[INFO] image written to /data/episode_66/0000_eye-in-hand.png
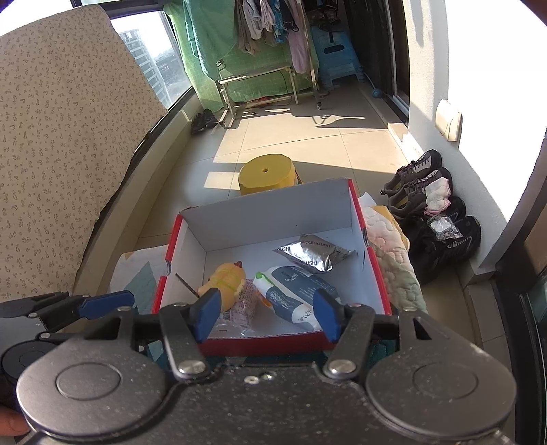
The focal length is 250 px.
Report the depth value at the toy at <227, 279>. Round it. 30 cm
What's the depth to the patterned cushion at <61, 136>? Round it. 61 cm
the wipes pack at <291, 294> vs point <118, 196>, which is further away Point <118, 196>
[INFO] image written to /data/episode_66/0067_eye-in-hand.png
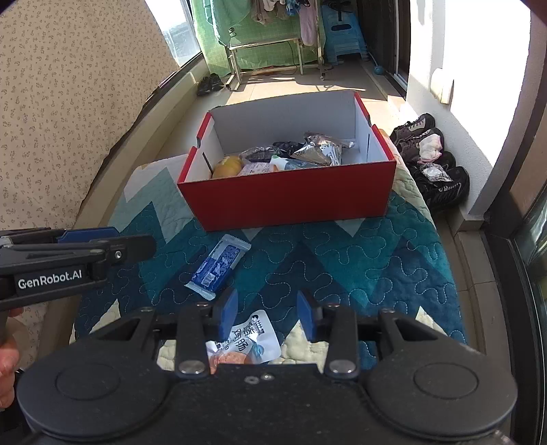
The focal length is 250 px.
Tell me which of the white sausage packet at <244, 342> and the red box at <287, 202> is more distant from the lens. The red box
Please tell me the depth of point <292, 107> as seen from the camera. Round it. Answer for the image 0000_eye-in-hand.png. 162 cm
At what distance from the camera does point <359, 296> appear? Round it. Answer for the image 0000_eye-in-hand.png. 31 cm
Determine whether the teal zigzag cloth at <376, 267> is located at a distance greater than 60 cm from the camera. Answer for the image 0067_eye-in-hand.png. No
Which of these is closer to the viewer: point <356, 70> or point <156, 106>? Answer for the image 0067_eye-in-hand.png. Point <156, 106>
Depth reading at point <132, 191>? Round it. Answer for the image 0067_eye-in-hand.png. 48 cm
